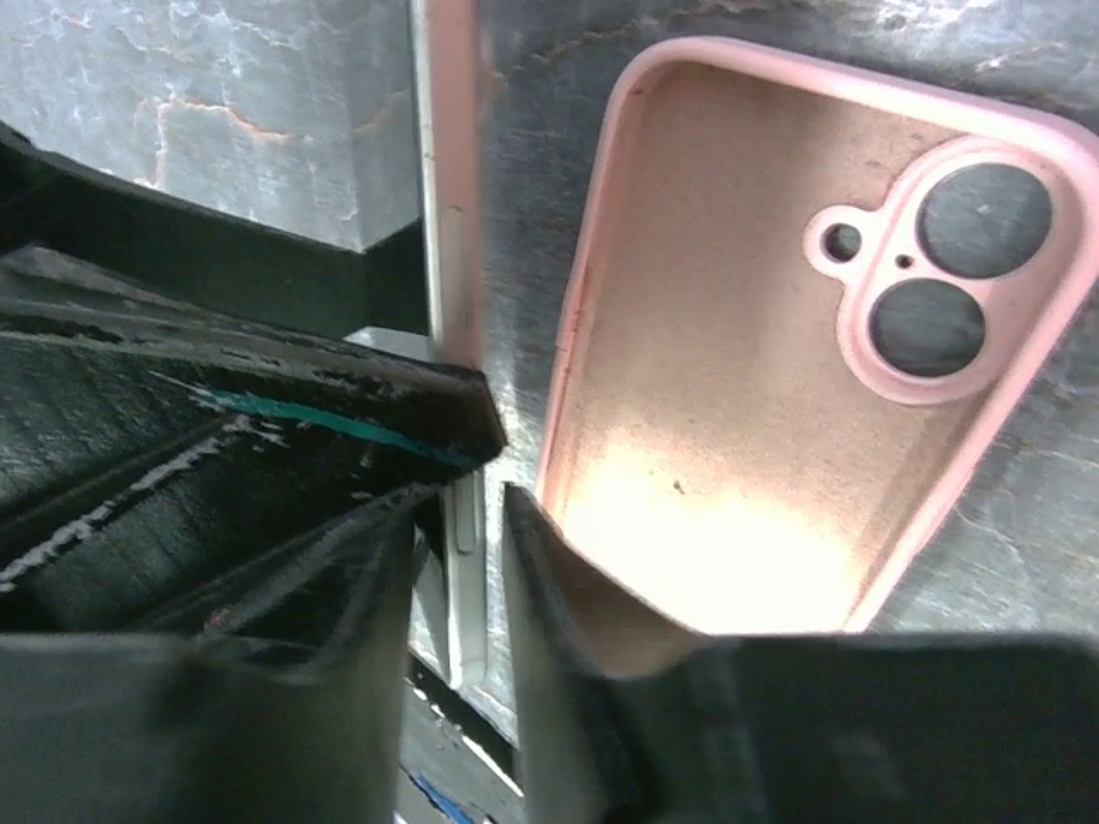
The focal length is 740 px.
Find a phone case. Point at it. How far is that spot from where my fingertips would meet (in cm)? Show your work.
Where the fingertips would meet: pixel (457, 501), depth ≈ 14.9 cm
Phone case: pixel (761, 455), depth ≈ 14.6 cm
Ahead = object depth - fingertip depth = 14.6 - 14.9 = -0.3 cm
Right of the fingertips ≈ 6.0 cm
Down from the fingertips ≈ -0.9 cm
Straight-line distance = √(ahead² + right² + down²) = √((-0.3)² + 6.0² + (-0.9)²) = 6.1 cm
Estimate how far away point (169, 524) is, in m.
0.10
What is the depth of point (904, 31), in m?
0.10
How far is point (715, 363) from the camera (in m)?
0.15
